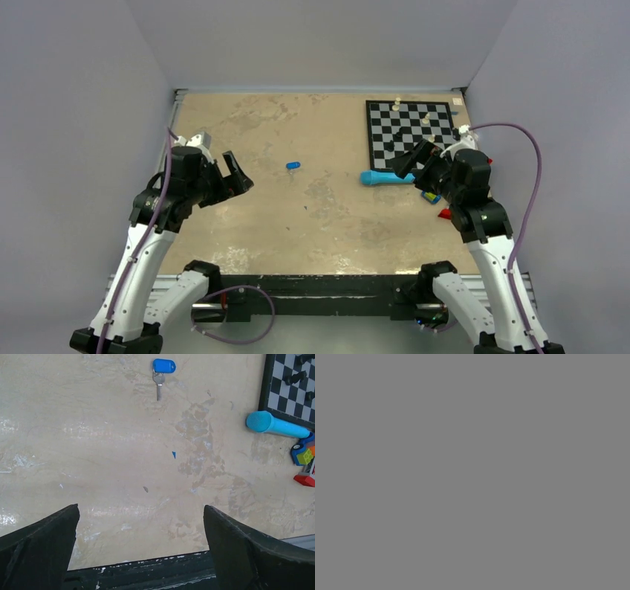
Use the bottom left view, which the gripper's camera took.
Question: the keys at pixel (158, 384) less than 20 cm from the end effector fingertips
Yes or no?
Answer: No

